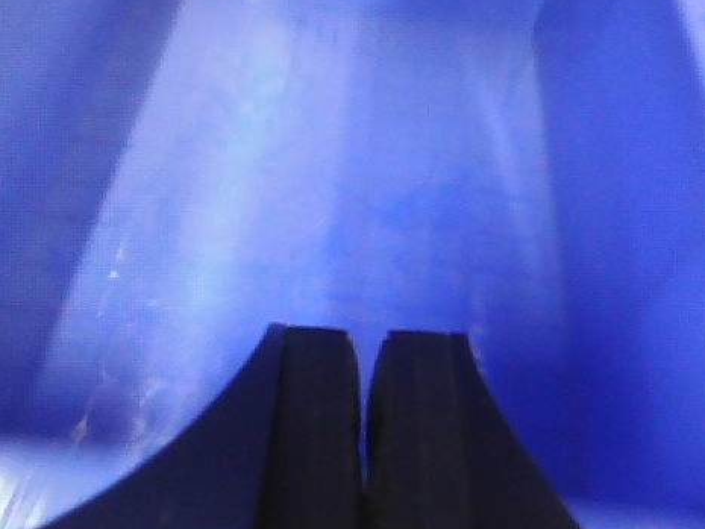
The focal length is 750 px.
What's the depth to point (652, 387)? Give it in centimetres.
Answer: 32.5 centimetres
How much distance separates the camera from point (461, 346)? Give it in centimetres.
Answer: 11.0 centimetres
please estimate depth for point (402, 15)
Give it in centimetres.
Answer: 59.0 centimetres
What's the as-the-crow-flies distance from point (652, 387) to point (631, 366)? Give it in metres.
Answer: 0.022 metres
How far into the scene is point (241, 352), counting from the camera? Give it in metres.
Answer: 0.396 metres
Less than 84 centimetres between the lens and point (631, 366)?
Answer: yes
